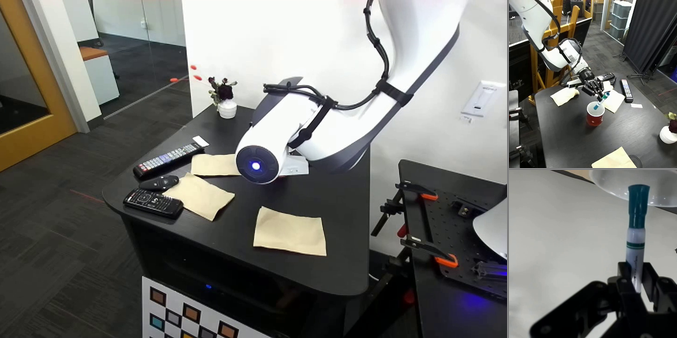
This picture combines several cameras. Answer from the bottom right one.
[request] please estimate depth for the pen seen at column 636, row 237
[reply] About 5.8 inches.
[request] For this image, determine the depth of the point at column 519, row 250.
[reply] About 22.6 inches.
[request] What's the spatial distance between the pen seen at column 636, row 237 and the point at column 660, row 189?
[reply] About 2.3 inches.
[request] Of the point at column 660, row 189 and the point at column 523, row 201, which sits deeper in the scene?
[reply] The point at column 523, row 201.
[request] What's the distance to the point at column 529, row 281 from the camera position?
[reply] About 23.8 inches.
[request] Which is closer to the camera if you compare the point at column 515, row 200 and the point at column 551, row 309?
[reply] The point at column 515, row 200.
